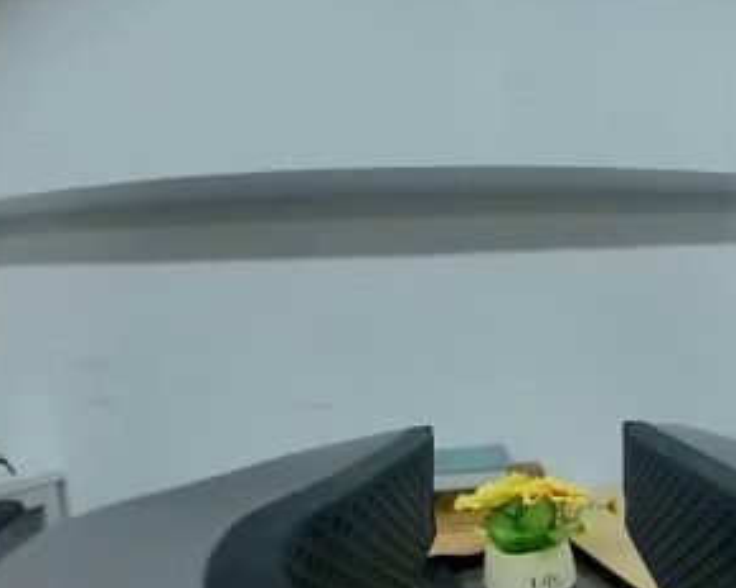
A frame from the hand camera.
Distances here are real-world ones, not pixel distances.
line length pixel (463, 444) to pixel (267, 21) - 120.7 cm
measured depth of pixel (539, 297) - 86.6 cm
pixel (617, 541) depth estimate - 52.1 cm
